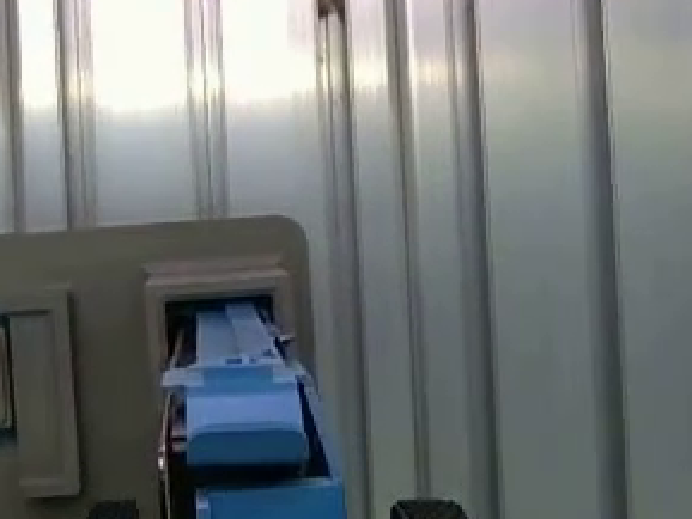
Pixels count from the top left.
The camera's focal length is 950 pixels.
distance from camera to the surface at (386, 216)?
That's 29.9 cm.
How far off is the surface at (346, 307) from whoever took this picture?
29.9 cm.
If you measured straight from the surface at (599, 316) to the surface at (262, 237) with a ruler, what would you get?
It comes to 11.0 cm.
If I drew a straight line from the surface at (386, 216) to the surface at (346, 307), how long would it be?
I get 3.1 cm.
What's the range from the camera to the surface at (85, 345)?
The surface at (85, 345) sits about 27.5 cm away.
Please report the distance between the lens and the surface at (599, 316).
The depth is 31.3 cm.
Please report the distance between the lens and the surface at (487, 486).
The camera is 31.0 cm from the surface at (487, 486).
